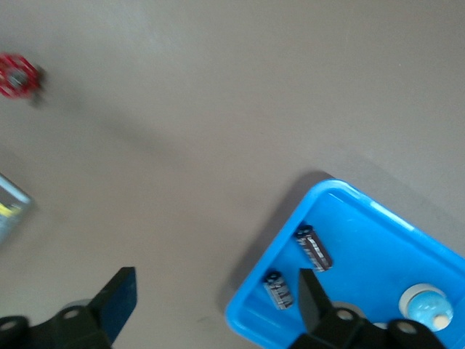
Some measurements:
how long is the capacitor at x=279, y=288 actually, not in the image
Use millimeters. 52 mm
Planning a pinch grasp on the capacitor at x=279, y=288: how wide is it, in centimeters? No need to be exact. 3 cm
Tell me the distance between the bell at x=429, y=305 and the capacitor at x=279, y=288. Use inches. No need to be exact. 8 in
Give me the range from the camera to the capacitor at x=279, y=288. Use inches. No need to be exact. 15 in
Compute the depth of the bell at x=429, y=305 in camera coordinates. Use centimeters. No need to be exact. 39 cm
